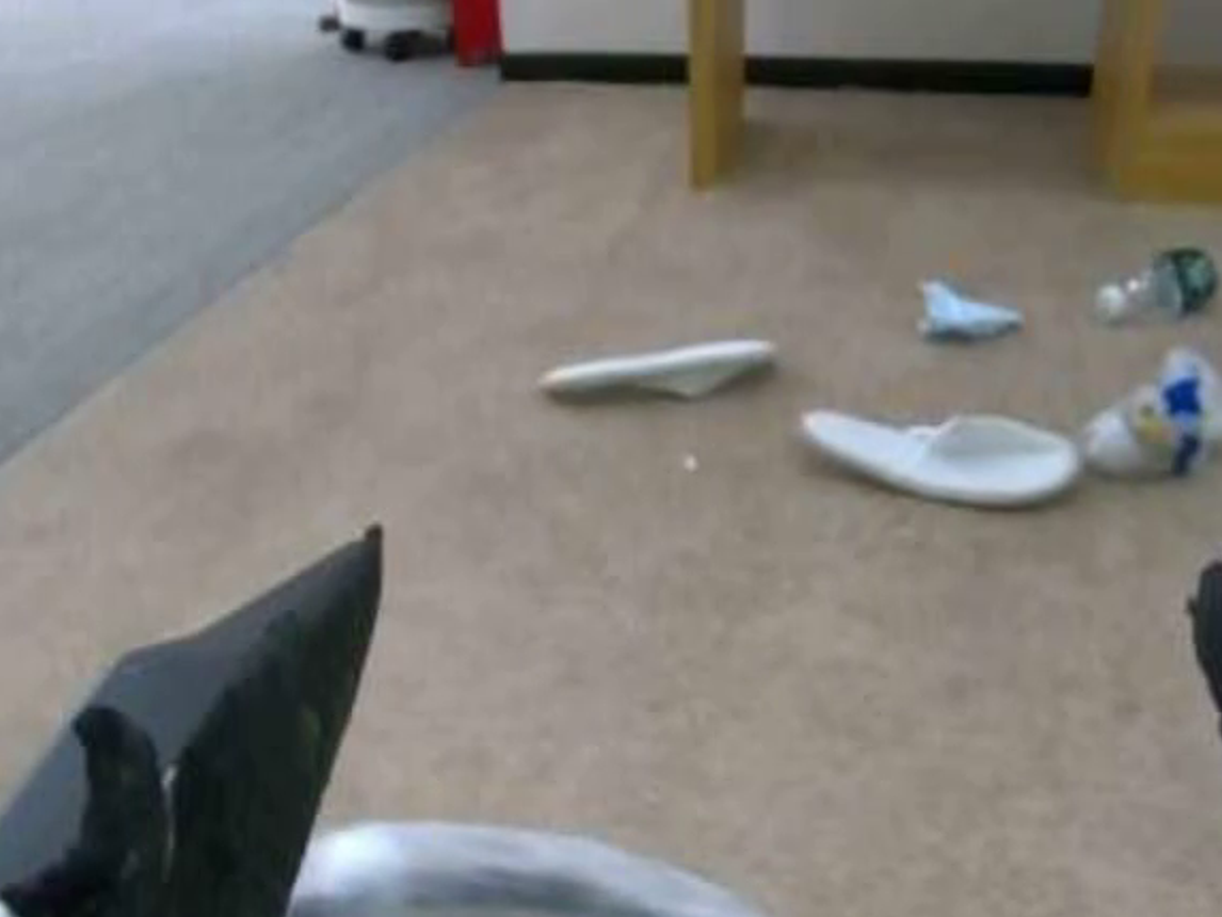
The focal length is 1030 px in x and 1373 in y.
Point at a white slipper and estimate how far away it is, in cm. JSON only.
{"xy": [984, 461], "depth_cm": 96.1}
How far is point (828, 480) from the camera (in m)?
0.990
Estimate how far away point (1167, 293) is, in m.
1.243
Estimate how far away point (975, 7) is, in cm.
207.9
